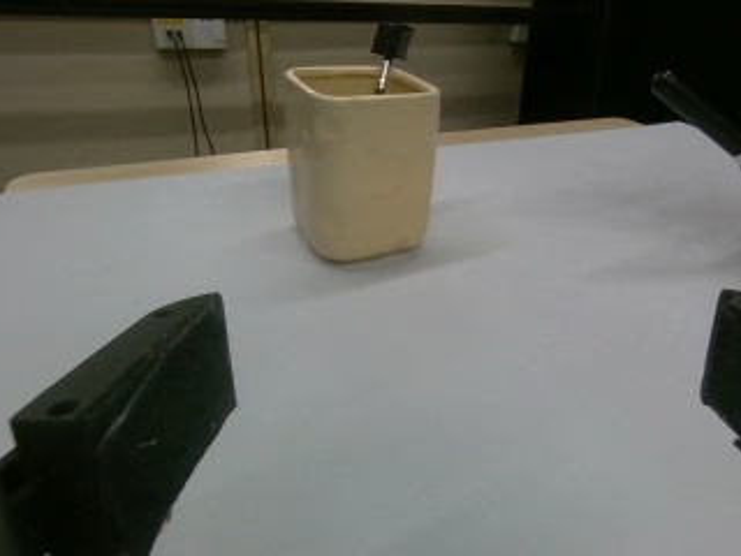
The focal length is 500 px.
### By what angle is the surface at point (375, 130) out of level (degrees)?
About 90 degrees

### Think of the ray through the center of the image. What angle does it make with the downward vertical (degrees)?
About 57 degrees

